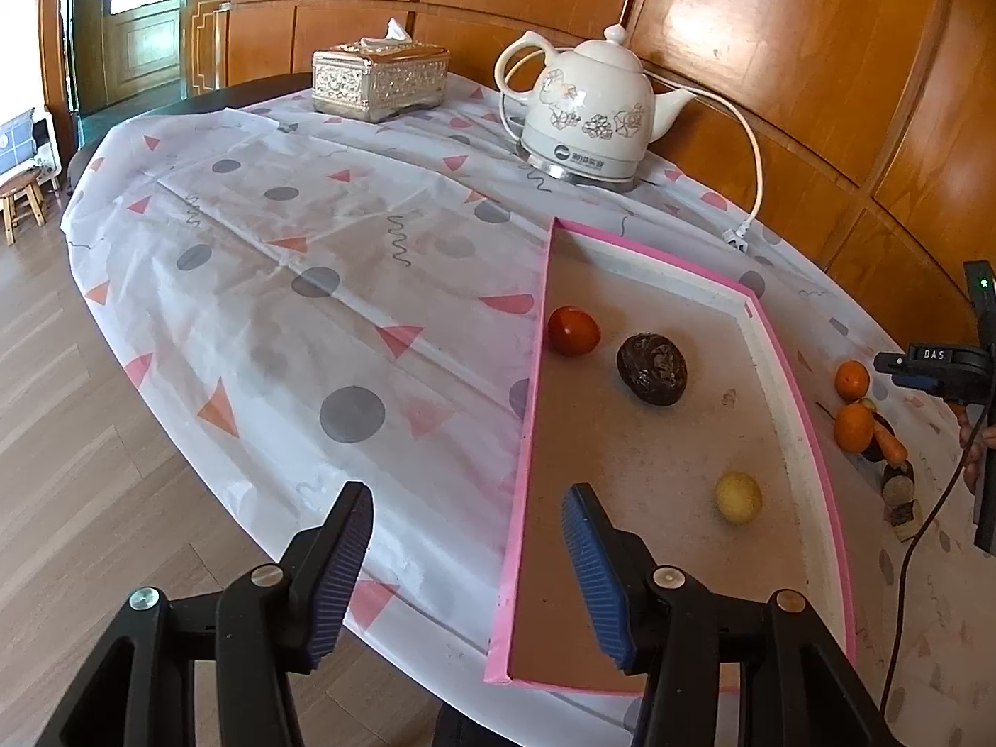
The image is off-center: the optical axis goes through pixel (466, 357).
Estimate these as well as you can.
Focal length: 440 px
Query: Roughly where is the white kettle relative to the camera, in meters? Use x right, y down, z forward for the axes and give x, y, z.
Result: (0.135, -0.271, 0.391)
